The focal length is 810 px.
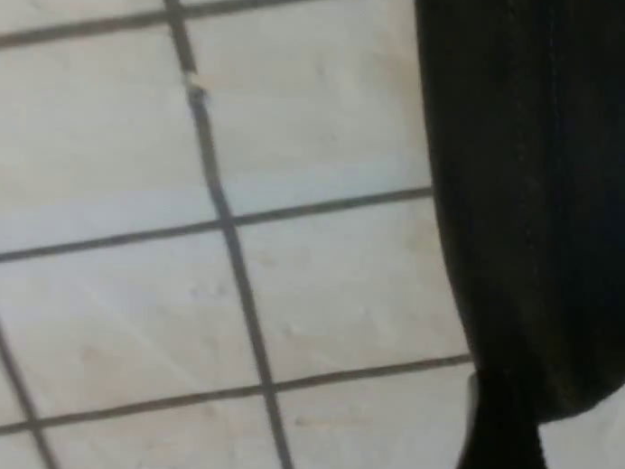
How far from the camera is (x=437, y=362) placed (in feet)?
0.543

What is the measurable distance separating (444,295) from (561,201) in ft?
0.097

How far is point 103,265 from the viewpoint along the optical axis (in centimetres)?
15.5

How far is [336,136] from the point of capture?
0.464 ft

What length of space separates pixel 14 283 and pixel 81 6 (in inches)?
2.18

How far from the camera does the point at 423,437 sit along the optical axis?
0.175 m

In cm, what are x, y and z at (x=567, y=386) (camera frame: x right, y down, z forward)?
(5.1, 3.1, 16.2)

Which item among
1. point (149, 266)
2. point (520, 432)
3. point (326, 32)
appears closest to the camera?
point (520, 432)

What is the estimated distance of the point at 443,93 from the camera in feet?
0.444

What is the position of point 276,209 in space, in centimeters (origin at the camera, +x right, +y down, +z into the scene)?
(-0.6, -0.5, 14.9)

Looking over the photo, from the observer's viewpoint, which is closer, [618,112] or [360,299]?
[618,112]

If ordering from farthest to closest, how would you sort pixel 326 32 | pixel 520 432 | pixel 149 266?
pixel 149 266, pixel 326 32, pixel 520 432

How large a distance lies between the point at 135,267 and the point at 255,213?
2.5cm

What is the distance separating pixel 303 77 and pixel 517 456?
73mm

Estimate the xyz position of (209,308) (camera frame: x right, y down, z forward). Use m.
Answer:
(-0.020, 0.014, 0.160)

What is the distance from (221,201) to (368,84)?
0.034 metres

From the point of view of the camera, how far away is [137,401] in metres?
0.171

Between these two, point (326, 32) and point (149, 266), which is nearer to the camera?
point (326, 32)

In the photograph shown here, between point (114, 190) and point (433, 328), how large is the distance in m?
0.066

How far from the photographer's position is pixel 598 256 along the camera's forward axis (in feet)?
0.491

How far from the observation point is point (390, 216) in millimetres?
149

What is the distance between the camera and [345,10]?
5.14 inches
